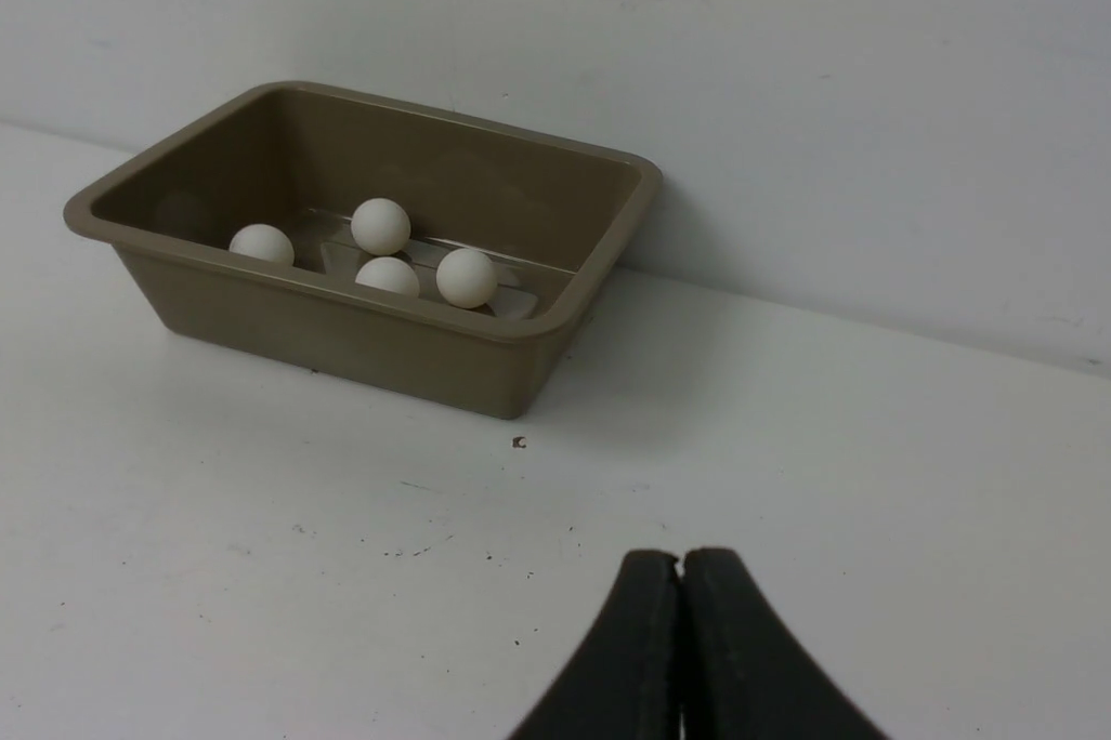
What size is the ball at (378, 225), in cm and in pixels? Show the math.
True size ~ 4.0 cm
Edge pixels: (353, 213), (407, 240)
Size in the image = sqrt((407 - 353)**2 + (240 - 213)**2) = 60 px
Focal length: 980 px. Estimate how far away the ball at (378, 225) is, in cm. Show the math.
Depth = focal length * true size / size in the image = 980 * 4.0 / 60 = 65.3 cm
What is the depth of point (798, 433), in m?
0.60
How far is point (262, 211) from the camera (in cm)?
70.8
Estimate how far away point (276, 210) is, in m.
0.72
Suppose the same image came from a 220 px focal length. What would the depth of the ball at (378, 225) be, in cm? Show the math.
Depth = focal length * true size / size in the image = 220 * 4.0 / 60 = 14.7 cm
